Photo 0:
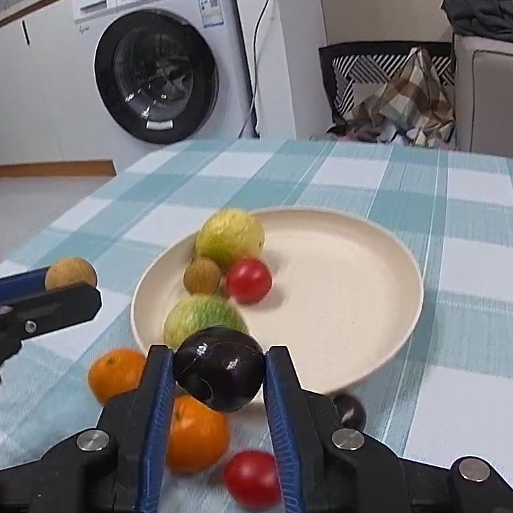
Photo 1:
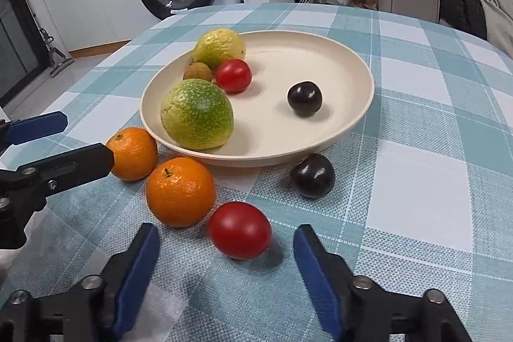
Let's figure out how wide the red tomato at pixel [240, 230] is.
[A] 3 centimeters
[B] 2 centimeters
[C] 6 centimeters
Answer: A
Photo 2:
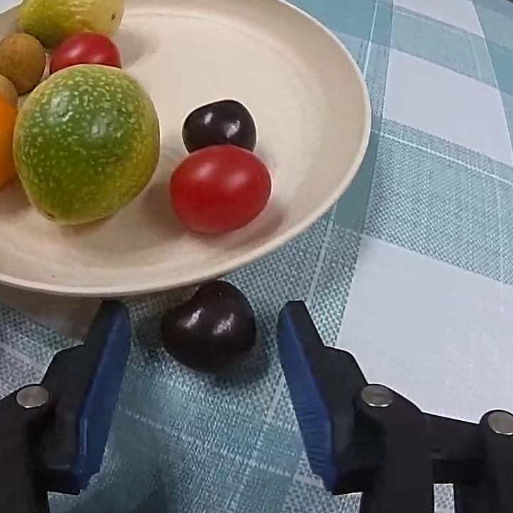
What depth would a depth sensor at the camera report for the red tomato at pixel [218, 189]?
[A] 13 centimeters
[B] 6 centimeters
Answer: A
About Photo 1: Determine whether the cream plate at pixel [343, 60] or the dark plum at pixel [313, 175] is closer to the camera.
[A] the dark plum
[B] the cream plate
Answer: A
